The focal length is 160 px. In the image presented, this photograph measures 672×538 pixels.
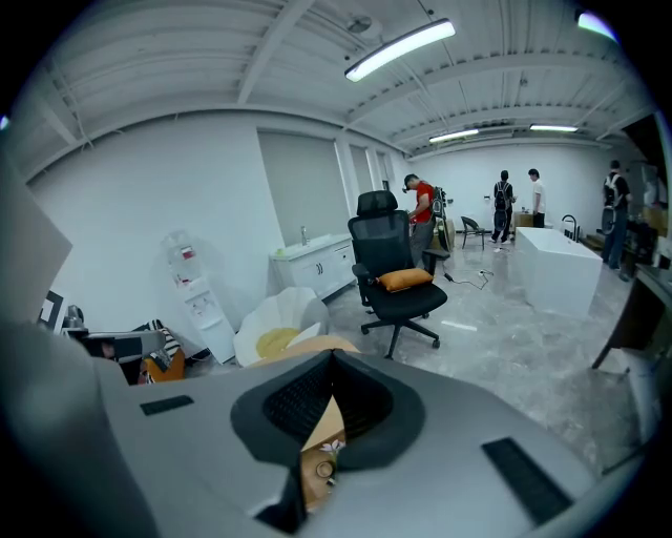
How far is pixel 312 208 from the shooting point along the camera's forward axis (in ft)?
7.507

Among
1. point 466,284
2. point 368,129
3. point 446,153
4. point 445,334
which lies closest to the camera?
point 445,334

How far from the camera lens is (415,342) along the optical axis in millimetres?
1132

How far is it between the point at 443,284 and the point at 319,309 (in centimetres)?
162.7

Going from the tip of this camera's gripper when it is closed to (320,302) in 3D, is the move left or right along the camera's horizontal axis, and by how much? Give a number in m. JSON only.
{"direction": "left", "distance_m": 0.113}

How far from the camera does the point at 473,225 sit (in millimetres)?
2593

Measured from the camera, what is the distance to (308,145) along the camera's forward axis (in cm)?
209.5

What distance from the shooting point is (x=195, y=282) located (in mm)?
1116

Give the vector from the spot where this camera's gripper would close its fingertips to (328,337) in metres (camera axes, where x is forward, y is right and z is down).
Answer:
(0.685, -0.032, 0.280)

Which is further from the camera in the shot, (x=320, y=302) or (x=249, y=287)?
(x=249, y=287)

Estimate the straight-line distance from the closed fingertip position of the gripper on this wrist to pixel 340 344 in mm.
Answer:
684

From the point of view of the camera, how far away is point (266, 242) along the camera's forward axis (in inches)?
69.62

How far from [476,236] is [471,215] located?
2.427ft

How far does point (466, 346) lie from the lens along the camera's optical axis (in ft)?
3.008

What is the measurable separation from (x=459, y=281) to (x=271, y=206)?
255.5 centimetres

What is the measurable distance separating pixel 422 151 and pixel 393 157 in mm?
1166

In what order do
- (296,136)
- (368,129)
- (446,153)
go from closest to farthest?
(296,136), (368,129), (446,153)

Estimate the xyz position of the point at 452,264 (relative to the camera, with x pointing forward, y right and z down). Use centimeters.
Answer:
(227.9, 192.8, -16.0)

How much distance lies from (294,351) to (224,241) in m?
1.411

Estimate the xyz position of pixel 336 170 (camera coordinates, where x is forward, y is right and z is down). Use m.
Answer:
(2.542, 0.017, -1.846)

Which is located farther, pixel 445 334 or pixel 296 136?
pixel 296 136

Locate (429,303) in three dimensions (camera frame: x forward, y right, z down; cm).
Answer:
(88.1, 57.9, 17.9)

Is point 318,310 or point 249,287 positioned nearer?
point 318,310

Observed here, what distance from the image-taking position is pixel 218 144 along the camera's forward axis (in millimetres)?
1204

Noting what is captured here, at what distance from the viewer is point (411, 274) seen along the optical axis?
3.460 feet

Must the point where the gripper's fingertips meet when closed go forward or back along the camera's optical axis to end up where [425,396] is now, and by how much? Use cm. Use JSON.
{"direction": "back", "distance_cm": 5.7}

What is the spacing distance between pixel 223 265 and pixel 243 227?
1.524ft
